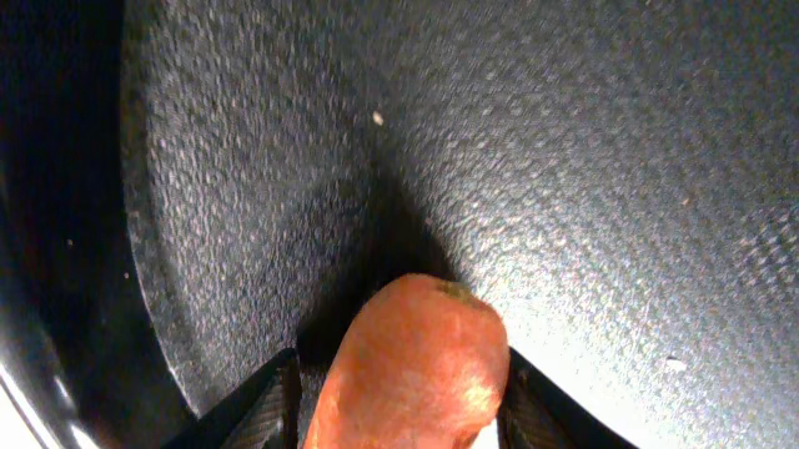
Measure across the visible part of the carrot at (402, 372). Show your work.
Real size: about 3.2 cm
Opposite edges: (339, 353), (500, 402)
Apparent size = sqrt((500 - 339)^2 + (402 - 353)^2) = 168 px
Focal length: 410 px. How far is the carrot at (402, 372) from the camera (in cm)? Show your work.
Depth = focal length * real size / apparent size = 410 * 3.2 / 168 = 7.8 cm
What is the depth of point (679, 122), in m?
0.089
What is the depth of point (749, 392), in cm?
13.9
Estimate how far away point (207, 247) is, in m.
0.084
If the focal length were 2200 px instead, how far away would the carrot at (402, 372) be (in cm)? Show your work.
Depth = focal length * real size / apparent size = 2200 * 3.2 / 168 = 41.9 cm
